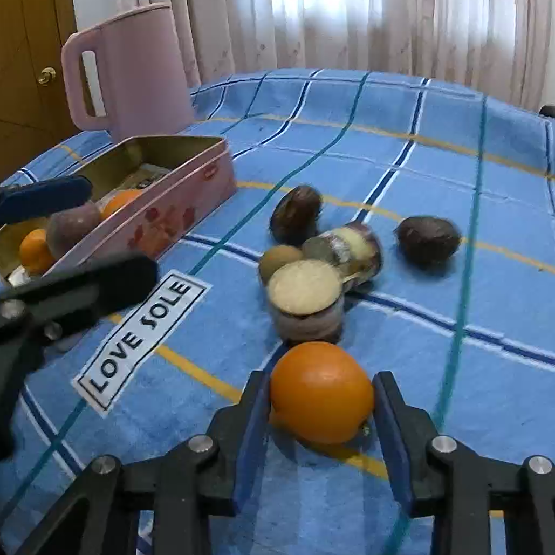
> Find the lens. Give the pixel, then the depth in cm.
I can't see the lens here.
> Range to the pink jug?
Relative to the camera, the pink jug sits at a depth of 32.6 centimeters.
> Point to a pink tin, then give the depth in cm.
<164, 204>, 19.9 centimeters
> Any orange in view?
Yes.
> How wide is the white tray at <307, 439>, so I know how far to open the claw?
I don't see the white tray anywhere in the frame.
